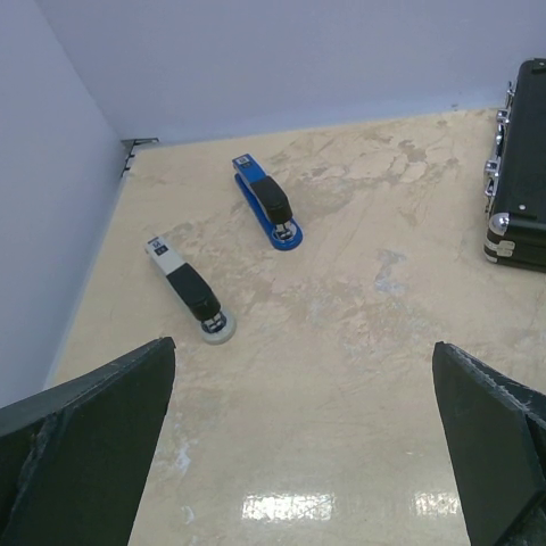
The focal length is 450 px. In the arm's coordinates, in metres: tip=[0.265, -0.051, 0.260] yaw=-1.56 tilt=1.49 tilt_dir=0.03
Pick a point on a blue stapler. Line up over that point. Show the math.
Blue stapler: at (261, 190)
Where the gripper would land: (363, 498)
Error right in the image ≈ -0.091 m
Error up in the image ≈ 0.299 m
Image right, in the arm's axes = (cos(yaw), sin(yaw)) = (cos(-1.56), sin(-1.56)) = (0.011, -1.000)
Image up, in the arm's axes = (-sin(yaw), cos(yaw)) = (1.000, 0.011)
Move = error right × image right + error up × image up = -0.091 × (0.011, -1.000) + 0.299 × (1.000, 0.011) = (0.298, 0.094) m
Target = tip + move = (0.265, -0.051) + (0.298, 0.094) = (0.563, 0.043) m
Distance to move = √(0.298² + 0.094²) = 0.312 m
Lined up to begin with (within 0.02 m)? 0.312 ≥ 0.02, so no
